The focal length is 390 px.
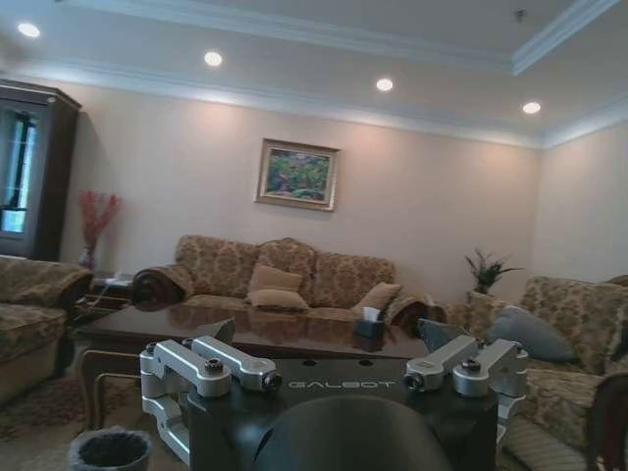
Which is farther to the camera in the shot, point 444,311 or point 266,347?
point 444,311

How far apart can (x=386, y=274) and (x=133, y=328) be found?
8.008 ft

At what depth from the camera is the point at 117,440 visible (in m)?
1.278

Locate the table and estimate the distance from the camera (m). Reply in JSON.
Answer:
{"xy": [245, 329], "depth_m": 1.978}

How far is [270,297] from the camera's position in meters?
2.964

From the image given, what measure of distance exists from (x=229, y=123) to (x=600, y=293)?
3362 millimetres

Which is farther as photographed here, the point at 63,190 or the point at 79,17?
the point at 63,190

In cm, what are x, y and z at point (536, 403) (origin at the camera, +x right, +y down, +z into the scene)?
(102.8, 75.4, 172.0)

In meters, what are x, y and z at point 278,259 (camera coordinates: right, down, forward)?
(-0.289, 0.204, 3.580)

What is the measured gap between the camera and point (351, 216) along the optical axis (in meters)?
3.947

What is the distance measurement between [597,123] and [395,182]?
6.121ft

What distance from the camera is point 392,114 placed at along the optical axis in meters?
4.010

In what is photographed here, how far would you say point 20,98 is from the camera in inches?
129.01

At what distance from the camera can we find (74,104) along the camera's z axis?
359.0cm

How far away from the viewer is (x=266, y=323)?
2.188 meters

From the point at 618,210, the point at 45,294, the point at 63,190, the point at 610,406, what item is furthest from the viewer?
the point at 63,190

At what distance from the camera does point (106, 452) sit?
1.251m

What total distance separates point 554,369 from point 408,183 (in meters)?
2.349
